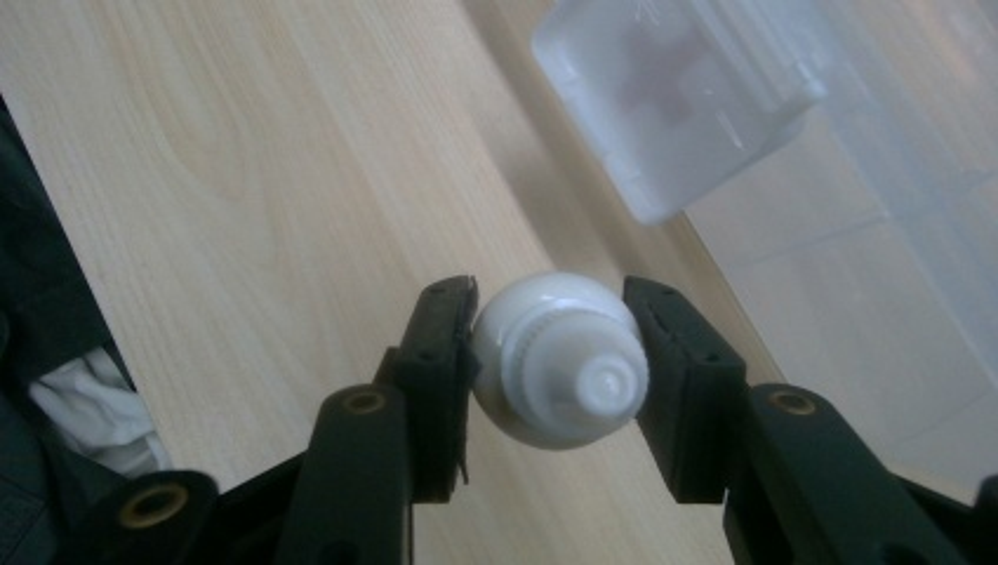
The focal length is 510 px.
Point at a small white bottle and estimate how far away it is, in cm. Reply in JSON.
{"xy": [556, 337], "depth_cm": 7.7}
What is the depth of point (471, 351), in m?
0.09
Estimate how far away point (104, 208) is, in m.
0.19
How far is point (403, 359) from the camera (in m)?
0.08
